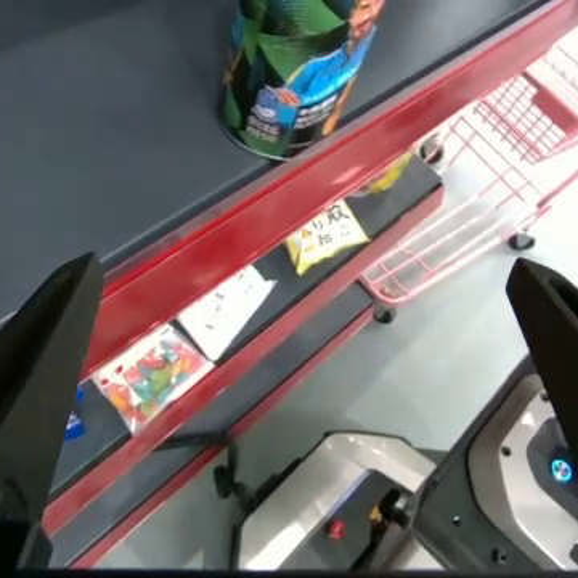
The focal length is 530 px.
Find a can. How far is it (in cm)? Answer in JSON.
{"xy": [299, 39], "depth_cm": 22.7}
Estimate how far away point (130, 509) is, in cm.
94.2
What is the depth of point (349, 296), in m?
1.218
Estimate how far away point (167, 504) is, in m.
1.040
